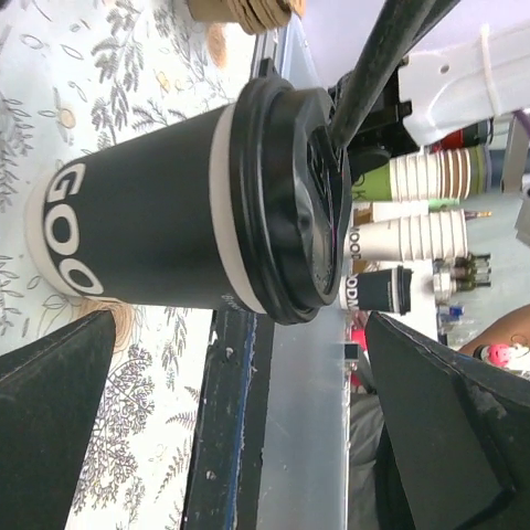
**Question:** Is the cup at pixel 202,212 positioned less than 0.09 m from the arm's fingertips?
[A] Yes [B] No
**Answer:** [A] Yes

**Question:** Is 0.09 m more than the distance from the fingertips to the lid at pixel 290,188?
[A] Yes [B] No
**Answer:** [A] Yes

